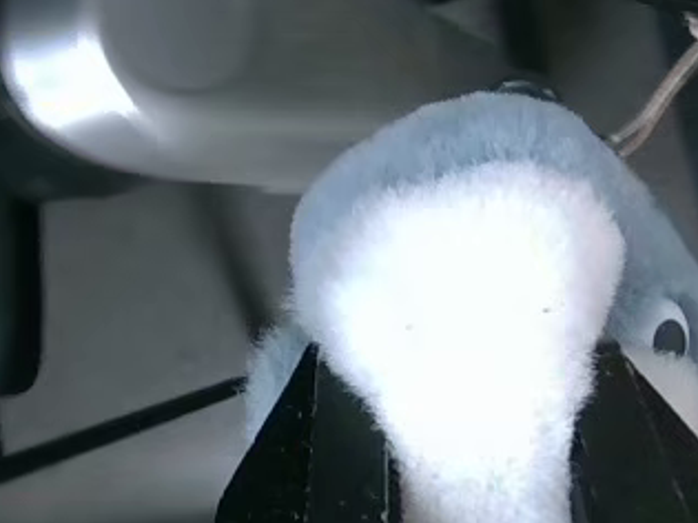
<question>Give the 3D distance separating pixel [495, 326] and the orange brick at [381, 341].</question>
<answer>This photo doesn't show any orange brick.</answer>
